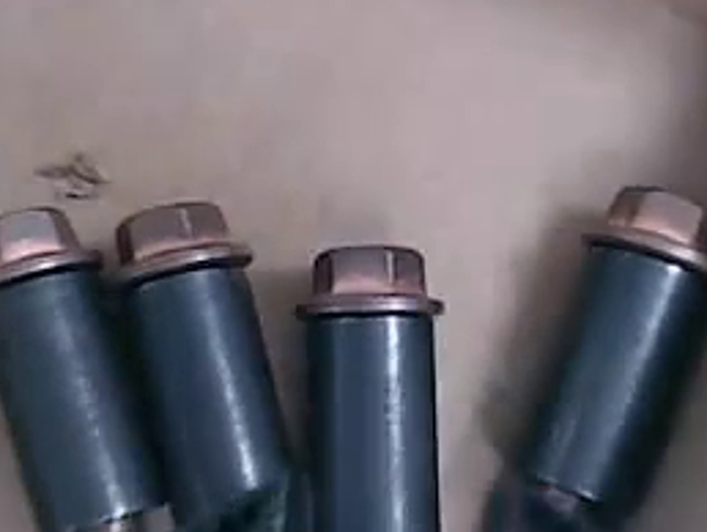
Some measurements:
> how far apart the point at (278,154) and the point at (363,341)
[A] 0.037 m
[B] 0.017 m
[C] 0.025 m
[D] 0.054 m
[A]
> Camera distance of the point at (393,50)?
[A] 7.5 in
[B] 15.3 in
[A]
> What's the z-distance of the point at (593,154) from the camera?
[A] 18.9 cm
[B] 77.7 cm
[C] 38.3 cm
[A]
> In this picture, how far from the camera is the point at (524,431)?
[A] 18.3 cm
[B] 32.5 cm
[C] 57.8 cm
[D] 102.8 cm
[A]
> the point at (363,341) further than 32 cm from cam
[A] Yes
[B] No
[B]
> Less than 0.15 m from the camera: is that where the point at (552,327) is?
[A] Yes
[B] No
[B]
